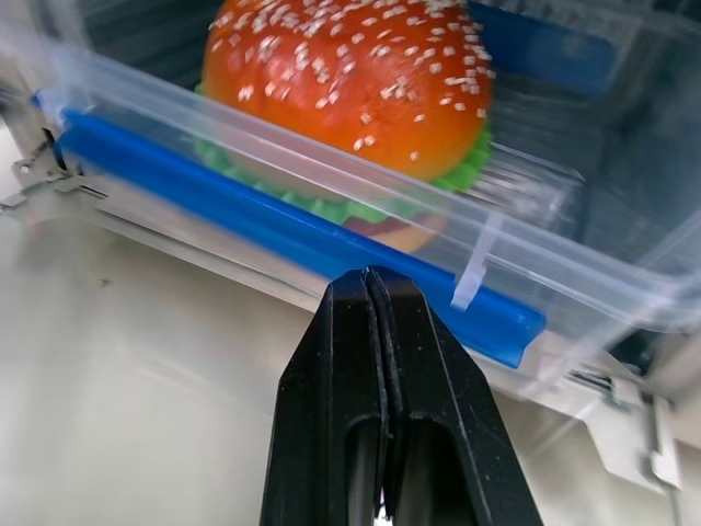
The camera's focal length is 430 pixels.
Of the two, the spot at pixel (445, 333) and the spot at pixel (60, 122), the one nearest the camera is the spot at pixel (445, 333).
The distance from the camera to the spot at pixel (220, 227) is 14.1 cm.
Taking depth into account, the spot at pixel (162, 155) and the spot at pixel (229, 36) are 4.4 cm apart.
The camera's distance to the spot at pixel (162, 155) comes out to 13.1 cm.
The range from the camera to the spot at pixel (315, 76) is 12.8 cm.
Looking through the camera, the spot at pixel (200, 227) is about 14.9 cm away.
